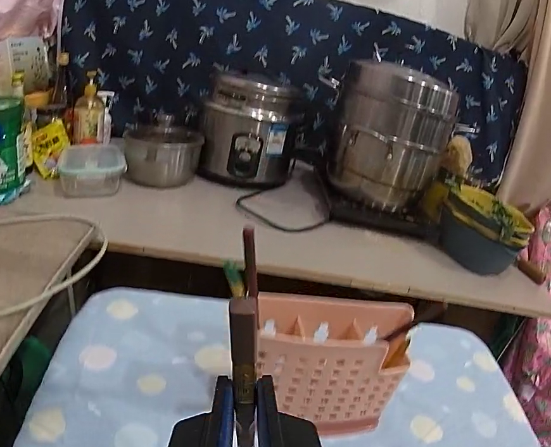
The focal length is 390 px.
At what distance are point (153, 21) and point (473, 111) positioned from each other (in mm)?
981

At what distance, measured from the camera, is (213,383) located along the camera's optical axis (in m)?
0.43

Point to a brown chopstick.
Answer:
(244, 356)

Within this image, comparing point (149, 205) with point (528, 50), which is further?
point (528, 50)

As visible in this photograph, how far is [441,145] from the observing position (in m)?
0.81

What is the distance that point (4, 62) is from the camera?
761 millimetres

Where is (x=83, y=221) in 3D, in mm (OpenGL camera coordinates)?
(-321, 11, -599)

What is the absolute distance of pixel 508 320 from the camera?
89.9cm

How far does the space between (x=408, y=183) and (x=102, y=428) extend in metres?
0.75

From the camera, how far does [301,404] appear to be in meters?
0.36

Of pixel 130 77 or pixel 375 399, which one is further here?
pixel 130 77

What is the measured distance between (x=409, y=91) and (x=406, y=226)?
308 mm

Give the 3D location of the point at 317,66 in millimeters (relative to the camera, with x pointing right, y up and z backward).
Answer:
(126, 457, -1060)

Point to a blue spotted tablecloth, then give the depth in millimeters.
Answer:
(130,381), 406 millimeters

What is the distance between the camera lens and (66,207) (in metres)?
0.69

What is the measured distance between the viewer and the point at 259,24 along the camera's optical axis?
3.287 ft

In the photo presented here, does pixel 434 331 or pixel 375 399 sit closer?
pixel 375 399

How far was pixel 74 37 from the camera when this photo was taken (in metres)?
0.99

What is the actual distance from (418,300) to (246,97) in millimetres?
565
